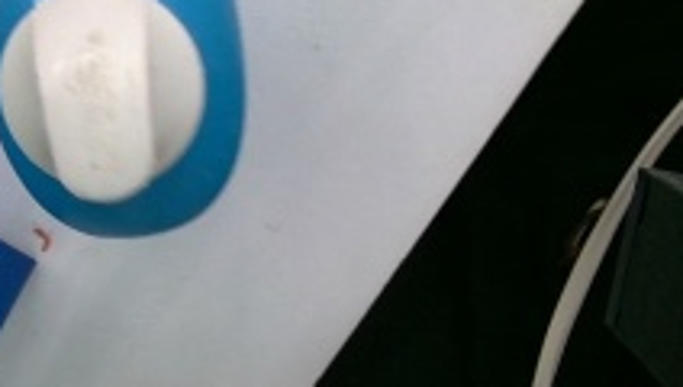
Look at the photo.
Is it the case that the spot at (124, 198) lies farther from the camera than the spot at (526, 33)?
no

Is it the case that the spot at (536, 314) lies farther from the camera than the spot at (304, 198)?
yes

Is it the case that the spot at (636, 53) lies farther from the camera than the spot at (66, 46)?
yes

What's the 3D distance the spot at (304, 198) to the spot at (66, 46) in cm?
22 cm or so.

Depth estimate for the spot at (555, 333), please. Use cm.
Close to 45 cm.

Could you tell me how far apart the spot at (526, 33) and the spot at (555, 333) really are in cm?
About 20 cm, straight-line.

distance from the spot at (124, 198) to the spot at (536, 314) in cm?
About 38 cm apart.

